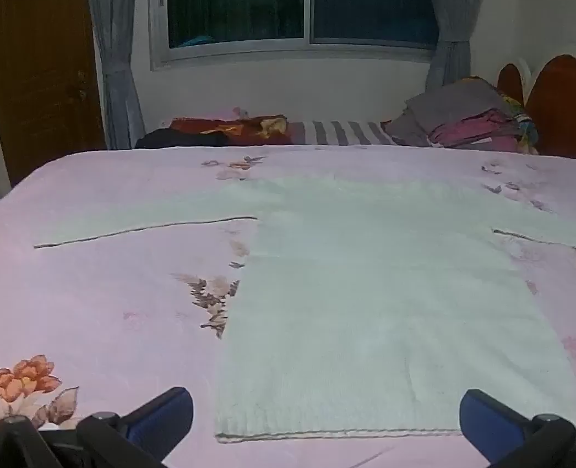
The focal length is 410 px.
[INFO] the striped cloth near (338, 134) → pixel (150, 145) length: 96 centimetres
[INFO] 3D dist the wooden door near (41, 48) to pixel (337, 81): 175 centimetres
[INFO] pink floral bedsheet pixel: (80, 318)
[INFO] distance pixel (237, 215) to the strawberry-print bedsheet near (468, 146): no strawberry-print bedsheet in this image
